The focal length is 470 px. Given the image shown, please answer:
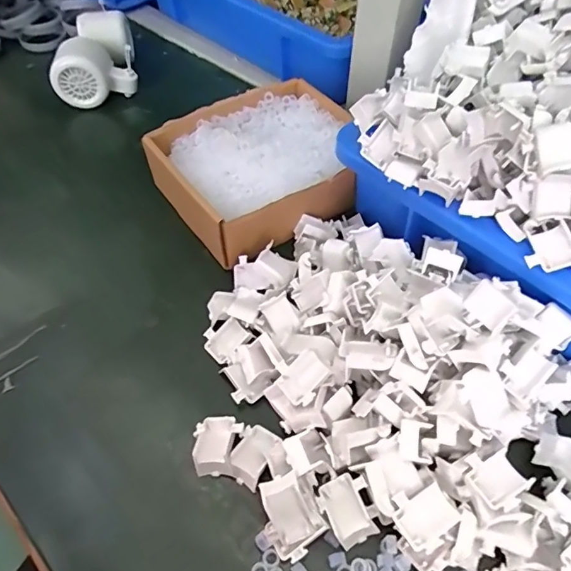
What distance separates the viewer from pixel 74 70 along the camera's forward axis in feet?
1.589

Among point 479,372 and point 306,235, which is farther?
point 306,235

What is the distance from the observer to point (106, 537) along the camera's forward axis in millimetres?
259

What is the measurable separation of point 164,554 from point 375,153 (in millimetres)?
277

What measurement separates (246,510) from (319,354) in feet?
0.321

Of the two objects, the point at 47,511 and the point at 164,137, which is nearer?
the point at 47,511

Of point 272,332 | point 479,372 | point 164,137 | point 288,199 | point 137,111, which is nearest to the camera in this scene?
point 479,372

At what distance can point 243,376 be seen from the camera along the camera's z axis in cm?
30.7

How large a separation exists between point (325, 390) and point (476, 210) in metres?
0.142

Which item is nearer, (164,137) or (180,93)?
(164,137)

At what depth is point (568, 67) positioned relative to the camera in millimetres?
301

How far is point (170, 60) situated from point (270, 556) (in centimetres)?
56.7

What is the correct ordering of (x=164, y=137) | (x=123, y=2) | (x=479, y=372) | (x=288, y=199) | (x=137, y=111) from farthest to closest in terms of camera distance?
(x=123, y=2) > (x=137, y=111) > (x=164, y=137) > (x=288, y=199) > (x=479, y=372)

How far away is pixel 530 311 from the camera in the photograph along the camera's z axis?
278 mm

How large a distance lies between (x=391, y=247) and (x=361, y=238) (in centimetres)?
2.9

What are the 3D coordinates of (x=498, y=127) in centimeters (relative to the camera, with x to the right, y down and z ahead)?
(12.7, -9.4, 28.1)

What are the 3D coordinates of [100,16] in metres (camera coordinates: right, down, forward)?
(-0.215, -0.313, 0.550)

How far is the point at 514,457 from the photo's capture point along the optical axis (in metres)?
0.281

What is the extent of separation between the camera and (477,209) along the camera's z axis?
288mm

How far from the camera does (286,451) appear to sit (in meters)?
0.267

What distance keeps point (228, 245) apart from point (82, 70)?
28.4 cm

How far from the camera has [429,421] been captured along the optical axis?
262 millimetres

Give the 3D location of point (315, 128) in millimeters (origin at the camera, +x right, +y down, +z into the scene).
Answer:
(27, -141, 426)
